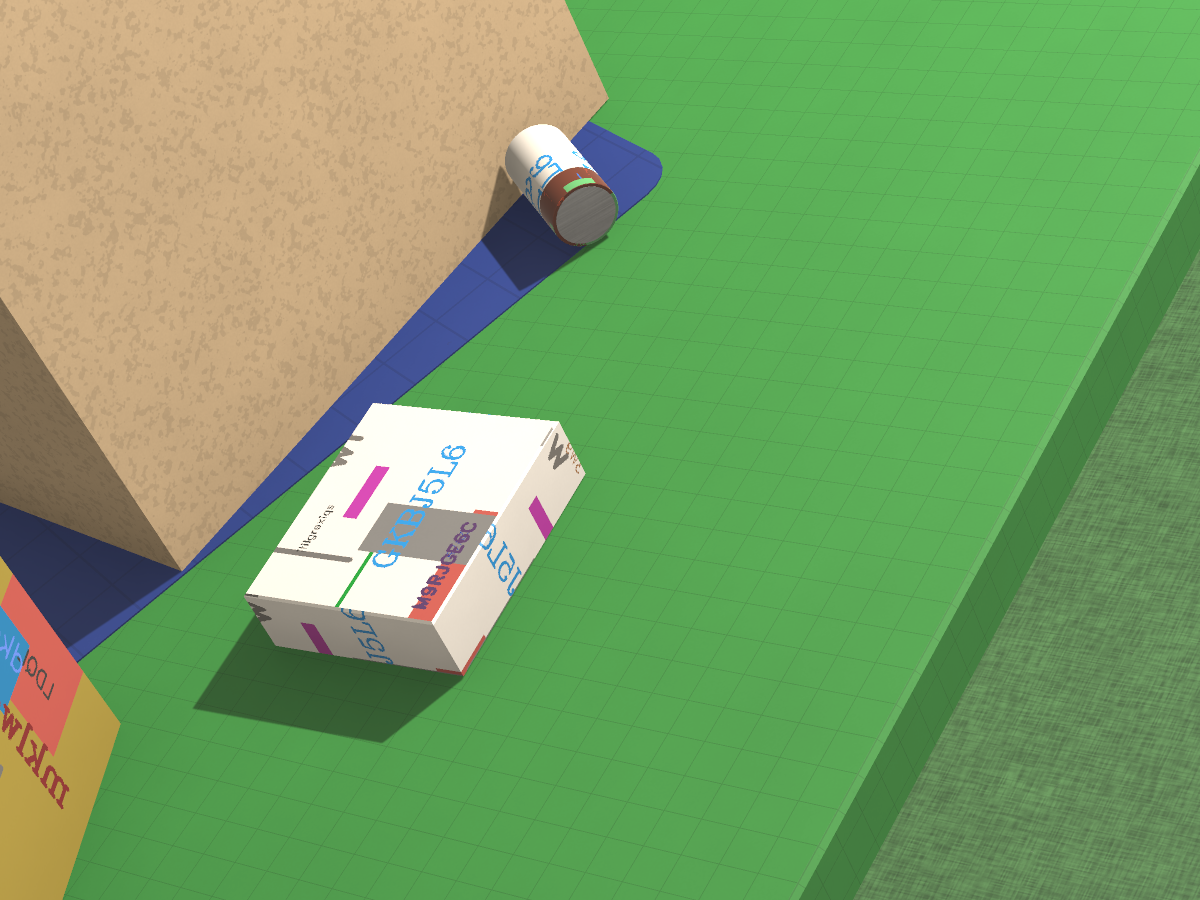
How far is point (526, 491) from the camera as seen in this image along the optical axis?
3.143 ft

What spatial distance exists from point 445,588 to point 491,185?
0.731 ft

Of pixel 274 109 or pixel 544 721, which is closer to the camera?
pixel 544 721

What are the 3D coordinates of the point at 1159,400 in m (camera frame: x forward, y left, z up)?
(1.966, -0.377, 0.033)

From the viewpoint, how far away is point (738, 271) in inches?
40.75

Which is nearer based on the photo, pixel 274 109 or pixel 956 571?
pixel 956 571

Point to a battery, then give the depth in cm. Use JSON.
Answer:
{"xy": [561, 185], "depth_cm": 106.4}

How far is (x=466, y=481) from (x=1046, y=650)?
947 millimetres

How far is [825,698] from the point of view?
876 mm

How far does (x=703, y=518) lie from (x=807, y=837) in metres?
0.14

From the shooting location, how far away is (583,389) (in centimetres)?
102.0

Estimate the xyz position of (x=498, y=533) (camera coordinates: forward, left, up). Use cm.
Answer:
(94.7, 3.3, -2.7)

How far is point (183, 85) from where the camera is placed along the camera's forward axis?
3.210ft

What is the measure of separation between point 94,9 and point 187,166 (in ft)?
0.22

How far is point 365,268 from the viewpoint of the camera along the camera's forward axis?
1.06 m

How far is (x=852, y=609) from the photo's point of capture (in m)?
0.90

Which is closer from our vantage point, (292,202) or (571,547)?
(571,547)

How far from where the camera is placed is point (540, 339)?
1048 millimetres
